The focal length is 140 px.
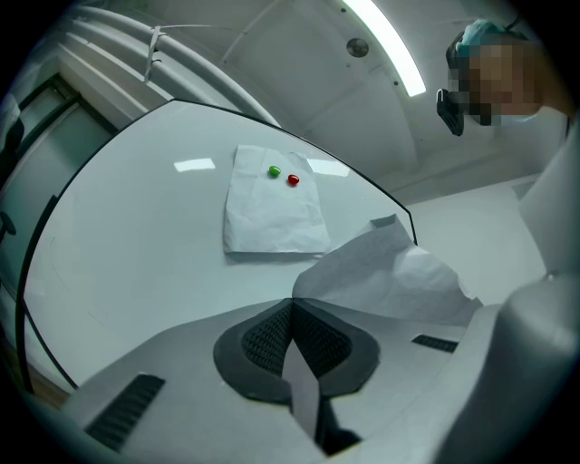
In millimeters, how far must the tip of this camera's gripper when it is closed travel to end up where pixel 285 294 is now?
123

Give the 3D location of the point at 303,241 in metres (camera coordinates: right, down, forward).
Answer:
(0.022, 0.020, 0.263)

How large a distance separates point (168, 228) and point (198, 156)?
0.190 m

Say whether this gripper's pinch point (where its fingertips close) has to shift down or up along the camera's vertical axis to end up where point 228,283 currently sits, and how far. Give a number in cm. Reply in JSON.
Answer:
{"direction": "down", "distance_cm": 2.8}

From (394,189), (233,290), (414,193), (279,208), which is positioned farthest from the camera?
(394,189)

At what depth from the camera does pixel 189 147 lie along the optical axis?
0.265 meters

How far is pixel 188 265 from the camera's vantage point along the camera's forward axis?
0.597ft

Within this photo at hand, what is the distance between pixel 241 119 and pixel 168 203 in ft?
1.259

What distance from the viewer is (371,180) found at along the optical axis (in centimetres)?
49.6

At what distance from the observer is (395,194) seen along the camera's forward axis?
5.697 feet

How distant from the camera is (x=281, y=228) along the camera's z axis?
25.8 centimetres

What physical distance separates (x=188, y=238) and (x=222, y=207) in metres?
0.084

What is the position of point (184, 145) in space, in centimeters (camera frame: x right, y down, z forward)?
(-27.3, -22.0, 26.1)

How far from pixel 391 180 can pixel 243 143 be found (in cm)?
241.9

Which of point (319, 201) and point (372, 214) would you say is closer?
point (319, 201)

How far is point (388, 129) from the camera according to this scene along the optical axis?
1337mm

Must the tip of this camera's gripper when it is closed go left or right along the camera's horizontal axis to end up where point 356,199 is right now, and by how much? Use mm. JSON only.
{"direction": "right", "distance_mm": 196}

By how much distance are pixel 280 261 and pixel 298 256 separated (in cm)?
3.7

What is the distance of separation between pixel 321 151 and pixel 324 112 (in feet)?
5.438

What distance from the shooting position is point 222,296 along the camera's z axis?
0.604 feet

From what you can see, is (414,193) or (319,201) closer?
(319,201)

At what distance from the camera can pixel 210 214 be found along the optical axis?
22.6 cm

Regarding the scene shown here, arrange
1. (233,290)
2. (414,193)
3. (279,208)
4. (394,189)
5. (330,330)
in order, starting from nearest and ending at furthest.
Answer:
(330,330) < (233,290) < (279,208) < (414,193) < (394,189)

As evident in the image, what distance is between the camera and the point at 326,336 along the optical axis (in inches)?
2.57

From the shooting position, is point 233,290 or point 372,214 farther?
point 372,214

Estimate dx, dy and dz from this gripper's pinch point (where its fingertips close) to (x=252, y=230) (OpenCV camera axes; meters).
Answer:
(-0.077, -0.055, 0.126)

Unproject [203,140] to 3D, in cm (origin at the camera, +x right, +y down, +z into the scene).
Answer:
(-23.5, -24.5, 28.7)
